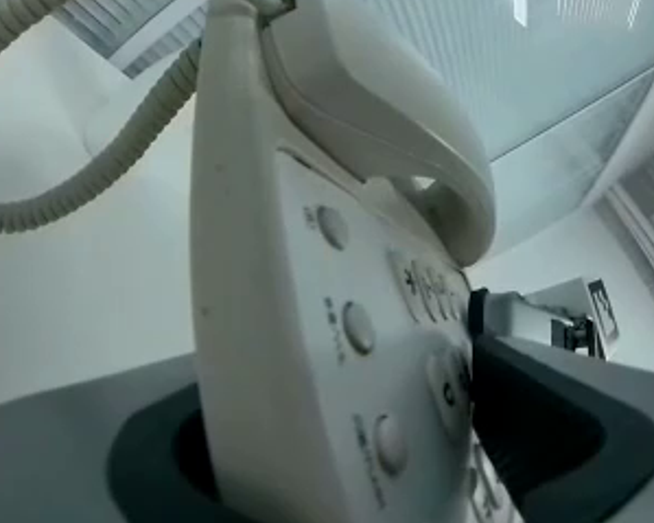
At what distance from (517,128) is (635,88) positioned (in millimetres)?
834

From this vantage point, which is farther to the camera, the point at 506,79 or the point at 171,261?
the point at 506,79

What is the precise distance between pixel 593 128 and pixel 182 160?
1.860 meters

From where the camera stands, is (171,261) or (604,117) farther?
(604,117)

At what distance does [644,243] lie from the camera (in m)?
2.594

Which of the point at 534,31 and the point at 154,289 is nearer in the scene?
the point at 154,289

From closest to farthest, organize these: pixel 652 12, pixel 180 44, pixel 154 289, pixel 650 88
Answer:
pixel 154 289
pixel 180 44
pixel 652 12
pixel 650 88

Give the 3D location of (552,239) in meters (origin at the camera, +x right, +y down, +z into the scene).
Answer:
(2.453, -0.152, 3.110)

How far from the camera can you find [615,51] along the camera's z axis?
0.748 metres

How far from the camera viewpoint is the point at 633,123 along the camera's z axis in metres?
1.350

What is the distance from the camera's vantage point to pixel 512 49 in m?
0.668

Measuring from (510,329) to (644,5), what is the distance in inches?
52.78

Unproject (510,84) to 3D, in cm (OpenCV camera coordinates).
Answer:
(55.1, -52.9, 80.0)

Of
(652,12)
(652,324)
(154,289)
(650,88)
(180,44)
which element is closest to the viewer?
(154,289)

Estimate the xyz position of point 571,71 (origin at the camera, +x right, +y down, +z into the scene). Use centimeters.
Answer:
(83.5, -63.4, 80.8)

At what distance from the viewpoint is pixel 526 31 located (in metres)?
0.618

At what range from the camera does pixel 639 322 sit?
2.779 meters

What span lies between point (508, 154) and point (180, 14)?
1.295 meters

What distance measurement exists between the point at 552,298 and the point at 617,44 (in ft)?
4.162

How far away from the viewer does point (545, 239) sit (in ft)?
10.269

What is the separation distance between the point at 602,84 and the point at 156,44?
1.533m

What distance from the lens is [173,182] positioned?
478 millimetres

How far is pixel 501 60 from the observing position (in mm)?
699
